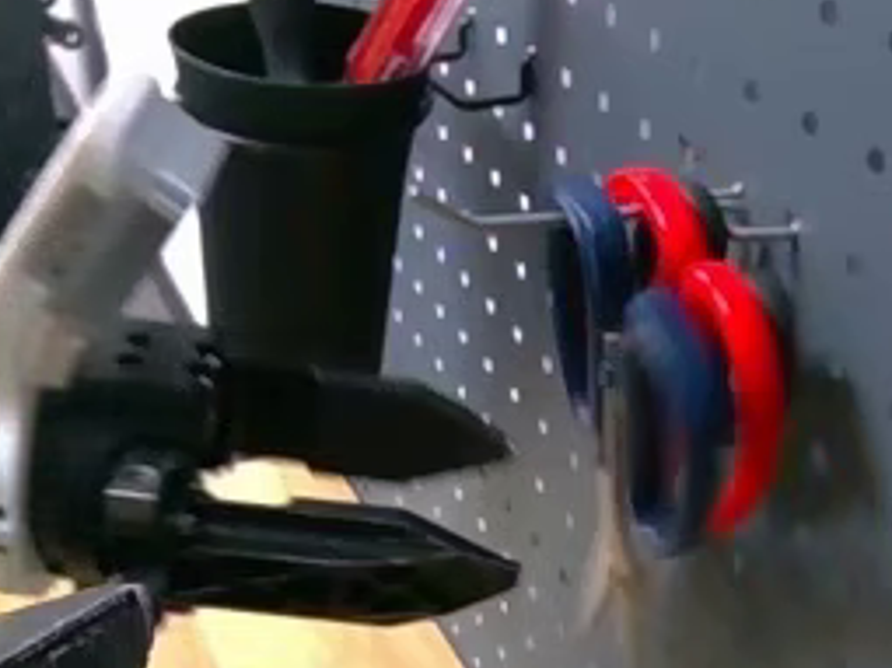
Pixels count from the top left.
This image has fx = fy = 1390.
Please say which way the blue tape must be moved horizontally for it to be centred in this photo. left
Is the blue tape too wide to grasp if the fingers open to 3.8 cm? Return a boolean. false
